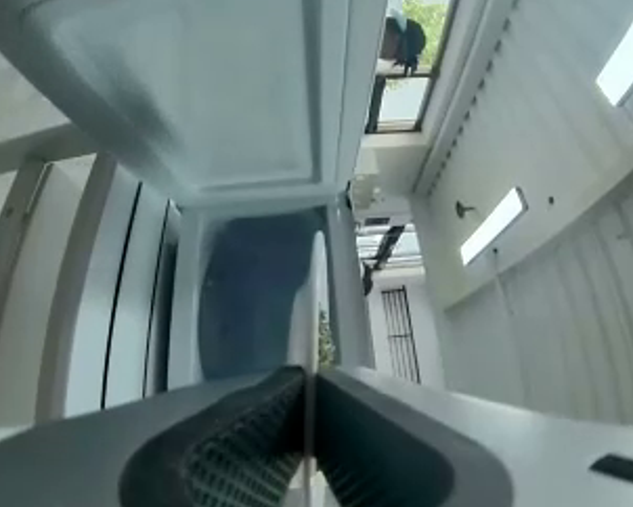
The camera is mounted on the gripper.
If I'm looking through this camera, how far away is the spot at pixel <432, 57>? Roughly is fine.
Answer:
2.0 m
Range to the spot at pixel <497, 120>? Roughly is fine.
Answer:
1.9 m
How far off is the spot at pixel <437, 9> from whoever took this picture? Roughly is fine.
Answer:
1.7 m
